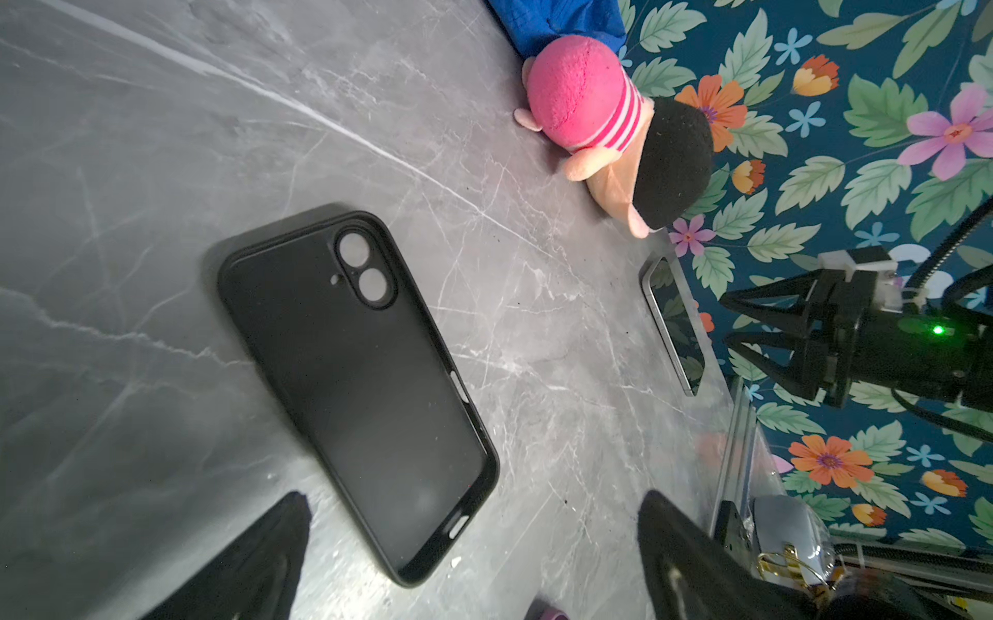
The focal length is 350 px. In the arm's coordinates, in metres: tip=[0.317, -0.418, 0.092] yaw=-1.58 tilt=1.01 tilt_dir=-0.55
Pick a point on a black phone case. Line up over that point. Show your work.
Black phone case: pixel (355, 386)
Going straight down, the gripper lands at: (361, 490)
Offset right in the picture ≈ -0.008 m
Offset up in the picture ≈ 0.041 m
Picture right, in the arm's axes = (cos(yaw), sin(yaw)) = (cos(-1.58), sin(-1.58)) = (-0.009, -1.000)
Picture up, in the arm's axes = (-sin(yaw), cos(yaw)) = (1.000, -0.009)
Move = offset right × picture right + offset up × picture up = -0.008 × (-0.009, -1.000) + 0.041 × (1.000, -0.009) = (0.041, 0.008) m
New position = tip + move = (0.317, -0.418) + (0.041, 0.008) = (0.358, -0.410) m
Distance to move = √(0.041² + 0.008²) = 0.042 m
Lined up before moving (within 0.02 m)? 0.042 ≥ 0.02, so no
